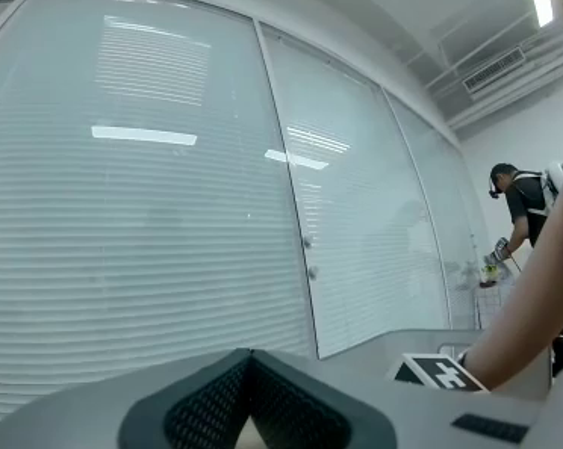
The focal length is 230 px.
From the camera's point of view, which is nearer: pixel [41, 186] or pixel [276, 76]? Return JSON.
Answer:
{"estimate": "pixel [41, 186]"}
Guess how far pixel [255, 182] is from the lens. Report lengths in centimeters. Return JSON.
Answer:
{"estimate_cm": 67.2}
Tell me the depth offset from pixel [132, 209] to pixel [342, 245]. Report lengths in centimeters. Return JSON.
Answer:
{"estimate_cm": 33.5}
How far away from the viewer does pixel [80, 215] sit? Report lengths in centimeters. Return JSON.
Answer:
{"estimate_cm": 39.4}
